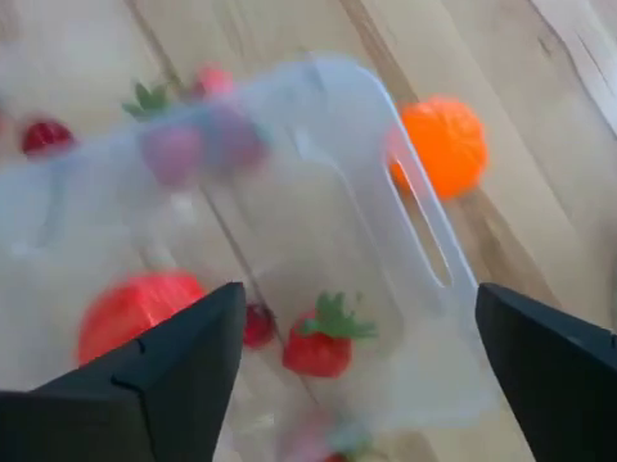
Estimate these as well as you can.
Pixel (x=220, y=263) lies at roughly 22.3 cm from the camera.
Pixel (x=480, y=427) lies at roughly 21.7 cm from the camera.
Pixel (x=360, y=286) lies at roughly 22.4 cm from the camera.
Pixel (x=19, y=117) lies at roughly 23.0 cm from the camera.
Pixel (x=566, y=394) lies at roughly 7.2 cm from the camera.
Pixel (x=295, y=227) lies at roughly 22.7 cm from the camera.
